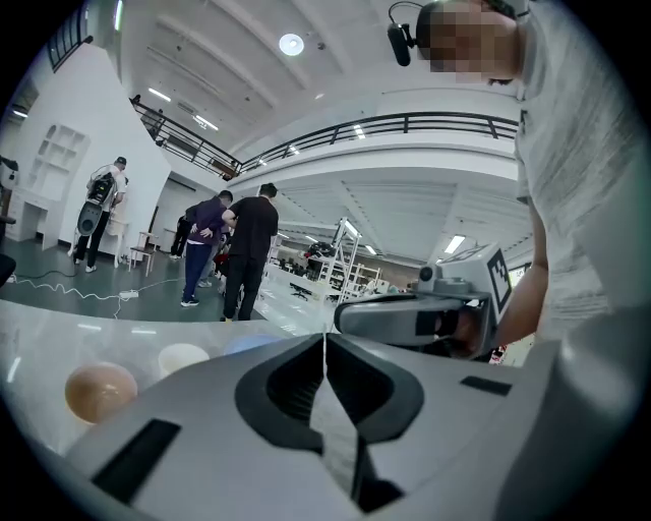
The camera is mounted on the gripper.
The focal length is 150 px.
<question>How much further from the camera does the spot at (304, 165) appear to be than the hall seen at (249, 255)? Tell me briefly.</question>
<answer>The depth of the spot at (304, 165) exceeds that of the hall seen at (249, 255) by 0.91m.</answer>
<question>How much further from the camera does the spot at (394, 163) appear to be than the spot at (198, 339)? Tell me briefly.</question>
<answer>The depth of the spot at (394, 163) exceeds that of the spot at (198, 339) by 1.24m.</answer>
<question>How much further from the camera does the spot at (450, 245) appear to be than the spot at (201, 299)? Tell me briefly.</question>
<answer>The depth of the spot at (450, 245) exceeds that of the spot at (201, 299) by 0.72m.</answer>
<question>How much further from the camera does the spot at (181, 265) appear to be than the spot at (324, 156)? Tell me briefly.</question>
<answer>The depth of the spot at (181, 265) exceeds that of the spot at (324, 156) by 1.04m.</answer>
